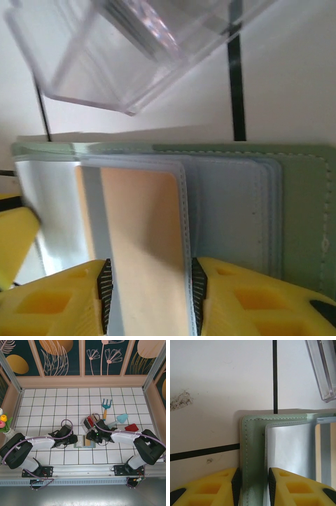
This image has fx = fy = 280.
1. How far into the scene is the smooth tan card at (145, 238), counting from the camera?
10.4 cm.
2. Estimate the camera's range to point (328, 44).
7.1 cm.
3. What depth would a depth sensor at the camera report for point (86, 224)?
12.4 cm.
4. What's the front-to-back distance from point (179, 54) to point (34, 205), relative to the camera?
6.2 cm.
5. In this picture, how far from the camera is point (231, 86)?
8.5 cm.
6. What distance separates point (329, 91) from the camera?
7.3 cm.
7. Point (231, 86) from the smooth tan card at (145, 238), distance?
6.1 cm.
